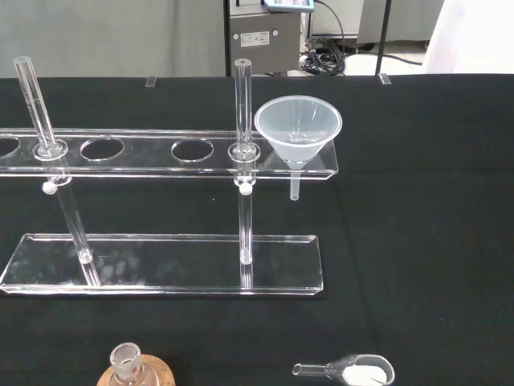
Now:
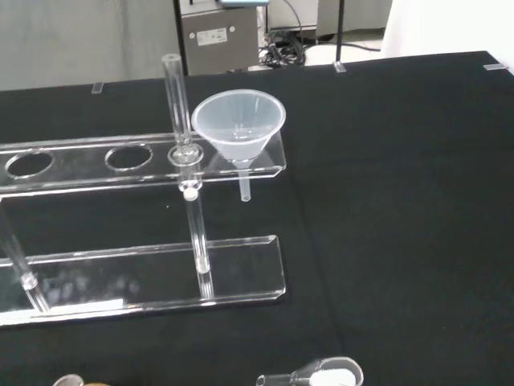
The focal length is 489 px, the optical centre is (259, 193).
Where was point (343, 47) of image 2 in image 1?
[384, 59]
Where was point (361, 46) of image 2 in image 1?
[401, 58]
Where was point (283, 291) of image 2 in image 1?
[321, 288]
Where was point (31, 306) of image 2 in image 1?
[85, 279]
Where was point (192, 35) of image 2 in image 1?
[236, 36]
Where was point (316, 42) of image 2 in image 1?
[356, 51]
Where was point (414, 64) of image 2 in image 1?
[459, 81]
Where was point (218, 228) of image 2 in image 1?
[260, 224]
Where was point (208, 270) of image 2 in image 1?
[250, 262]
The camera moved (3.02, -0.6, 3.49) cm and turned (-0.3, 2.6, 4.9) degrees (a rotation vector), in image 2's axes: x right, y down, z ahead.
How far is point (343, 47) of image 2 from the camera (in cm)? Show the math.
Match in image 1: (384, 59)
Lens distortion: small
With the camera's turn undone = (384, 59) rotated by (0.3, -2.6, -4.9) degrees = (349, 48)
Disparity in x = 349 − 343 = 6 px, too small to triangulate
Estimated depth ≈ 250.5 cm
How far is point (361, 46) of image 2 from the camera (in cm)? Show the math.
Match in image 1: (401, 58)
Lens distortion: small
With the camera's turn undone = (401, 58) rotated by (0.3, -2.6, -4.9) degrees = (365, 46)
Disparity in x = 365 − 361 = 4 px, too small to triangulate
Estimated depth ≈ 251.2 cm
